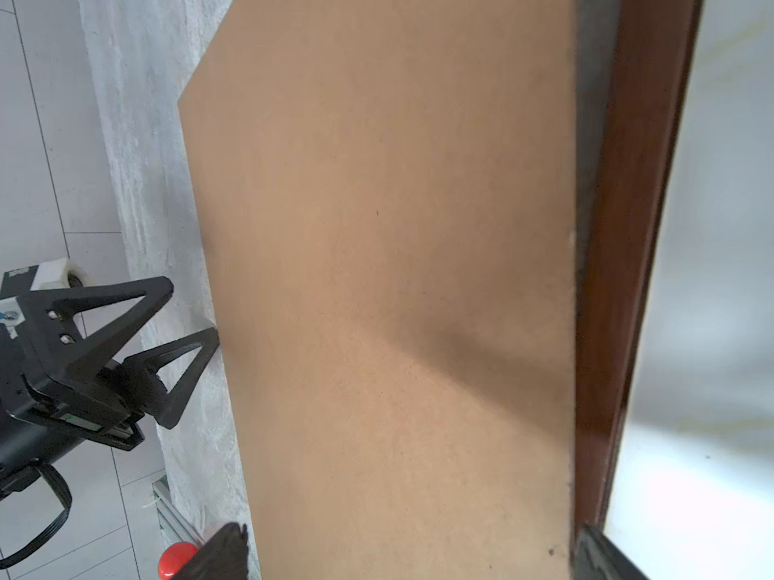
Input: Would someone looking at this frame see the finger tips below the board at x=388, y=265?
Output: Yes.
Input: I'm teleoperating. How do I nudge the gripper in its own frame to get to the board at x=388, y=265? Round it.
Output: Estimate: 1 centimetre to the left, 4 centimetres up and 8 centimetres forward.
